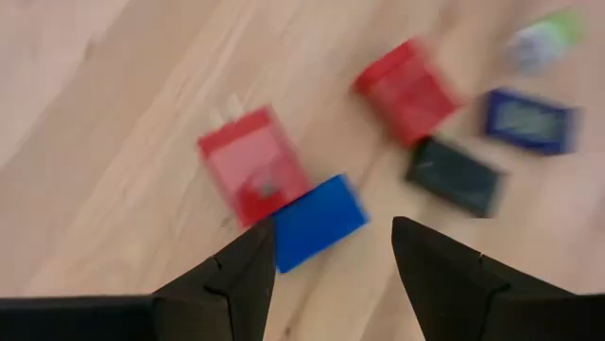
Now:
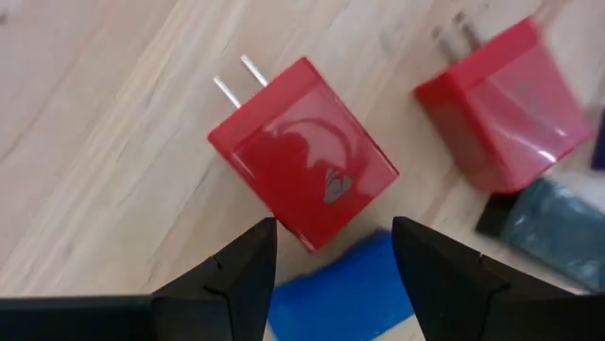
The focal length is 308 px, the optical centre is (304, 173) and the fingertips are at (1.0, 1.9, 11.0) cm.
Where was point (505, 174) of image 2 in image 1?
[407, 131]
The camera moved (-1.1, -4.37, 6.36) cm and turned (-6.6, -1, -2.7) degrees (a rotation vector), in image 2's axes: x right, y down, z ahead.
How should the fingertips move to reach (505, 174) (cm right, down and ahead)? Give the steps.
Match in image 1: (407, 131)
Lens distortion: small
Corrected for the turn = (407, 131) rotated by (6.6, 1, 2.7) degrees = (418, 99)
Parallax in x = 418 − 505 = -87 px
Pixels from centre = 418 − 304 = 114 px
Depth = (focal length × move right − pixels from centre × move ahead) / parallax = (308 × (-1.1) − 114 × 6.36) / (-87) = (-338.8 − 725.04) / (-87) = -1063.84 / (-87) = 12.2 cm
Right of the camera = (x − centre x) × depth / focal length = (505 − 304) × 12.2 / 308 = 8.0 cm
Down from the camera = (y − centre y) × depth / focal length = (174 − 173) × 12.2 / 308 = 0.0 cm
Offset = (right, down, depth) − fingertips = (8.0, 0.0, 12.2) − (1.0, 1.9, 11.0) = (7.0, -1.9, 1.2) cm
Is that point where the fingertips would close? no
